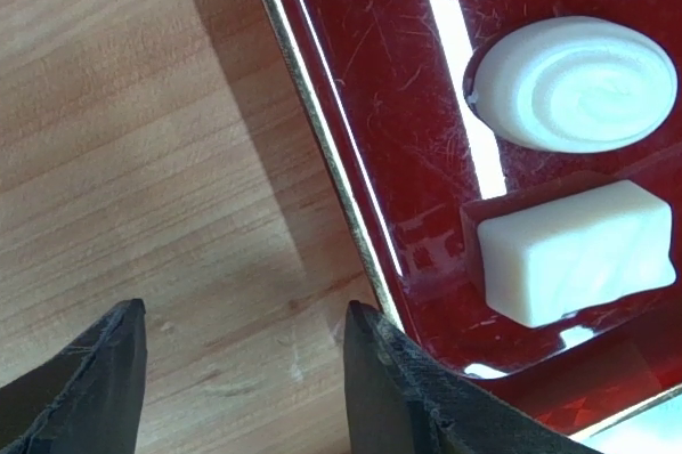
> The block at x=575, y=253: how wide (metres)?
0.023 metres.
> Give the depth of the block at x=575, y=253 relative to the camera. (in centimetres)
14.6 centimetres.
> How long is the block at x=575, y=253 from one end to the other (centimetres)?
3.8 centimetres.
